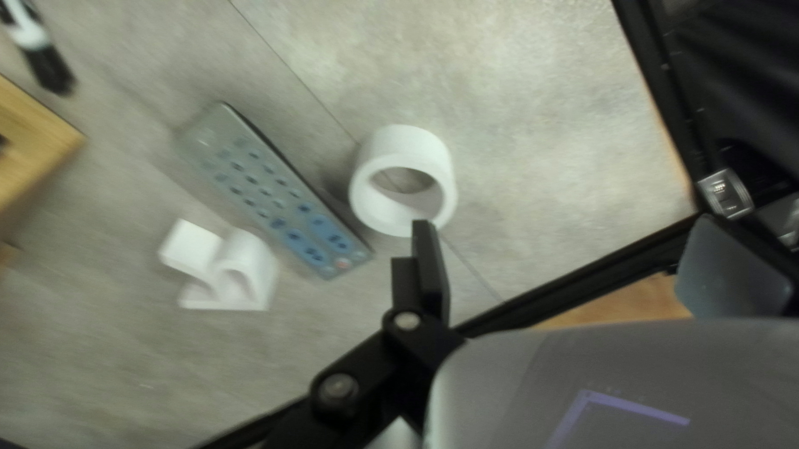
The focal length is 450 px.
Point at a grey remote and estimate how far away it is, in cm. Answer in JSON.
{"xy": [237, 159], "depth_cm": 27.7}
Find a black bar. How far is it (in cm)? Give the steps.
Location: (645, 257)
Endpoints: (576, 270), (590, 299)
Size in the image = sqrt((590 - 576)^2 + (299 - 270)^2) = 32 px
Physical size: about 2.5 cm
Depth = focal length * physical size / size in the image = 450 * 2.5 / 32 = 35.2 cm
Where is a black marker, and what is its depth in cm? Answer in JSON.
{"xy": [23, 30], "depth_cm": 24.2}
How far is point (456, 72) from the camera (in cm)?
26.9
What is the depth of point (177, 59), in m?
0.267
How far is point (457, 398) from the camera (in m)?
0.075
